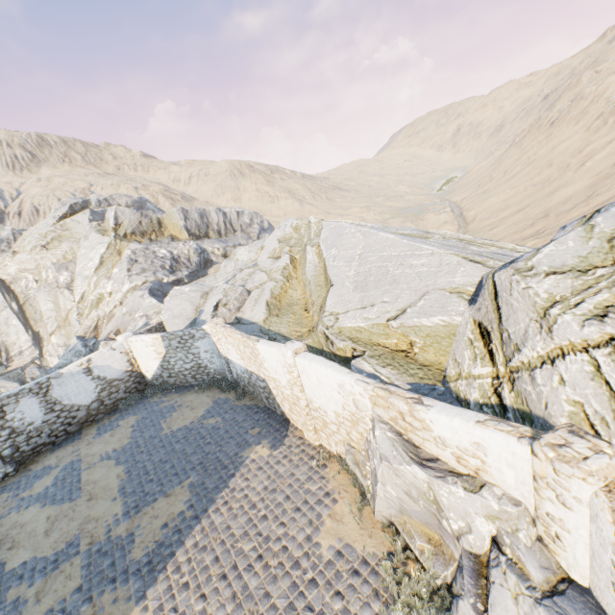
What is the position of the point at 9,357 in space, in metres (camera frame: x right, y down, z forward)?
(-33.99, 5.75, 35.03)

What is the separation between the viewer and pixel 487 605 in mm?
4094

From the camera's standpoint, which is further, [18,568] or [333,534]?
[18,568]

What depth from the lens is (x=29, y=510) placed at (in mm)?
10125

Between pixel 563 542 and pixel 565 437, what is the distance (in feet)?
4.61

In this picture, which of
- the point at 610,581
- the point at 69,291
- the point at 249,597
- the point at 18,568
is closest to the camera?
the point at 610,581

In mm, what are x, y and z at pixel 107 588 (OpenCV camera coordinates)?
(-4543, 6373, 6973)

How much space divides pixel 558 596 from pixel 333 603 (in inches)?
145

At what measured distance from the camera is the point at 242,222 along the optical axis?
4056 cm

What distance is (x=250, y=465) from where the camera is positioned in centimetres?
940

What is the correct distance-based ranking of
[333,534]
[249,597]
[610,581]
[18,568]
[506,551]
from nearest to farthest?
[610,581]
[506,551]
[249,597]
[333,534]
[18,568]

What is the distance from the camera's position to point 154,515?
8.57 meters

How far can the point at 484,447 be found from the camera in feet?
15.1

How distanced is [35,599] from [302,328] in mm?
10742

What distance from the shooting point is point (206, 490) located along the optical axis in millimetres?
8930

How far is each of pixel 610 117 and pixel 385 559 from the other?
64700 mm

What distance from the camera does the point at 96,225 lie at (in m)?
34.9

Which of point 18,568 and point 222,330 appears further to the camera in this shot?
point 222,330

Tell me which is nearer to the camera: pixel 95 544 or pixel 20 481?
pixel 95 544

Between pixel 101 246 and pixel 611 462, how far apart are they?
3869cm

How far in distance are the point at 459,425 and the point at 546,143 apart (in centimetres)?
6921

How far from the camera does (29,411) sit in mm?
13117

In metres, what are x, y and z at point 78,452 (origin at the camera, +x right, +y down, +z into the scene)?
(-9.47, 5.98, 12.71)
